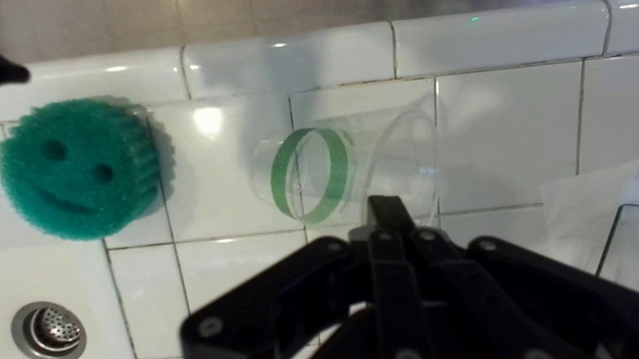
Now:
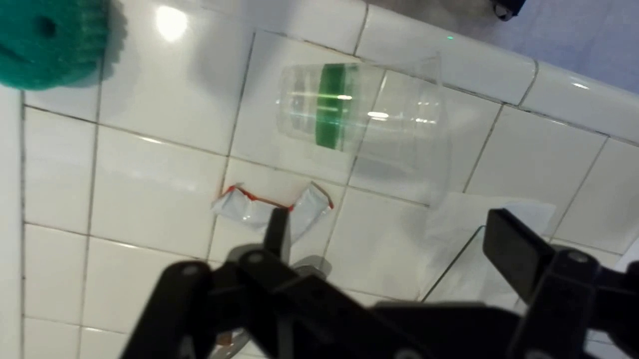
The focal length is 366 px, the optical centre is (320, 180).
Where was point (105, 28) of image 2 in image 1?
[154, 152]
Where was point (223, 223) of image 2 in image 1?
hidden
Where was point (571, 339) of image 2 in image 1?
on the gripper
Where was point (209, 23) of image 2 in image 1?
[243, 107]
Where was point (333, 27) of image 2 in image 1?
[363, 60]
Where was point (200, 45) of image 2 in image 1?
[242, 131]
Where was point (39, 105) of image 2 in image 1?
[119, 245]
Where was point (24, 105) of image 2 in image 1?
[107, 250]
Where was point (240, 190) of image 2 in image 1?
hidden
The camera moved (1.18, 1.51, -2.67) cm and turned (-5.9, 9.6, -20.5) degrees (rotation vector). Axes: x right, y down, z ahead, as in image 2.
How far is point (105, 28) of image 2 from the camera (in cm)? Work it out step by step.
Match in image 1: (154, 152)
Lens distortion: small
Corrected for the turn = (154, 152) rotated by (5.9, -9.6, 20.5) degrees = (100, 35)
Shift in y = 35 − 28 = 7 px, too small to triangulate
Depth ≈ 27.6 cm
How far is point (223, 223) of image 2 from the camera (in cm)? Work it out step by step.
Match in image 1: hidden, so can't triangulate
Depth ≈ 35.0 cm
